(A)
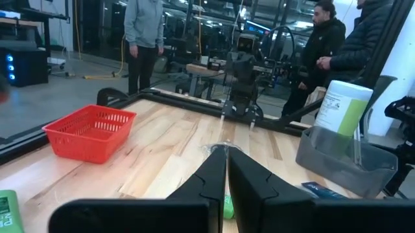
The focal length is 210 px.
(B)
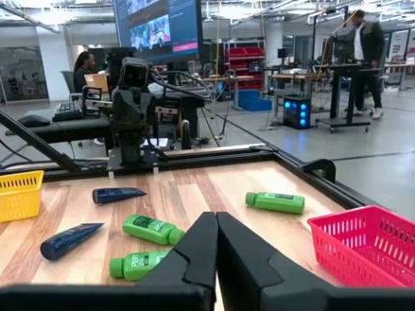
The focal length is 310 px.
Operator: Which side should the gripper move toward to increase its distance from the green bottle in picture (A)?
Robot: right
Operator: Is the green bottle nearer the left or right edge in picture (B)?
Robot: left
